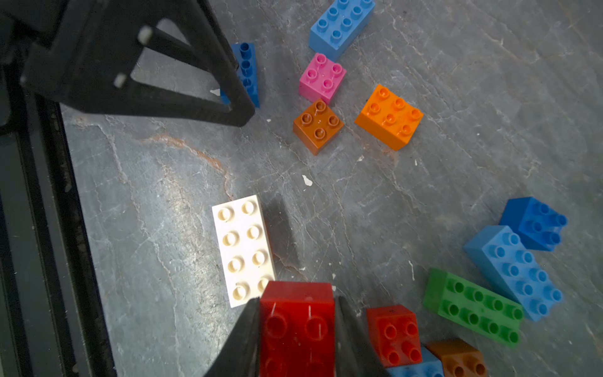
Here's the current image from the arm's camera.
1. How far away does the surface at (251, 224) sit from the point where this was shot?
Approx. 14.5 cm
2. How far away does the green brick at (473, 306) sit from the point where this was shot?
Approx. 16.3 cm
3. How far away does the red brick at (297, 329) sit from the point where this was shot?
Approx. 8.6 cm
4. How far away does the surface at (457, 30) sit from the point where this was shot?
Approx. 22.6 cm
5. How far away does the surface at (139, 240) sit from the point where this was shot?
Approx. 17.6 cm
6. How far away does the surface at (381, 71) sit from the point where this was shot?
Approx. 21.3 cm
